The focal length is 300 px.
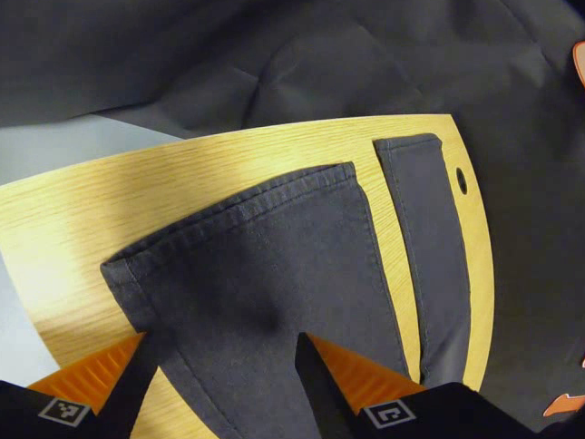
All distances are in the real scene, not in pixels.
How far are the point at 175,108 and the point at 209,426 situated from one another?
0.89 m

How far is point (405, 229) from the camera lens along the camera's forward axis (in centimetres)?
29.6

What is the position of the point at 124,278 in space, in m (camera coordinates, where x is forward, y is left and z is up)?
(0.117, 0.078, -0.033)

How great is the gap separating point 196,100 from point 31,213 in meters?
0.78

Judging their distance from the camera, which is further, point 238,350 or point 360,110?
point 360,110

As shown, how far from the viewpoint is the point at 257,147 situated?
18.2cm

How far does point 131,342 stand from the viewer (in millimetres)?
108

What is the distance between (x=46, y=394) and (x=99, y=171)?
117mm

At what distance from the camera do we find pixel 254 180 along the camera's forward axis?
0.578 feet

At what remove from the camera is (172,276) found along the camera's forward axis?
0.435 feet

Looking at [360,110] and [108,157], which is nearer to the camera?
[108,157]

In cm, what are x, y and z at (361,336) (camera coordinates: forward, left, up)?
(22.1, -6.2, -10.9)

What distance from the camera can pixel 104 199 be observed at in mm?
118

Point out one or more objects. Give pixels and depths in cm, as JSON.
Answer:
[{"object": "light wooden table", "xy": [190, 186], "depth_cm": 14.9}]

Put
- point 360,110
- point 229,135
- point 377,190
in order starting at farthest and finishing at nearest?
point 360,110, point 377,190, point 229,135

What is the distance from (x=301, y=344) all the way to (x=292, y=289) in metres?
0.04

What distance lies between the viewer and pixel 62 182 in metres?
0.10

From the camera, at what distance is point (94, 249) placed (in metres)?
0.11
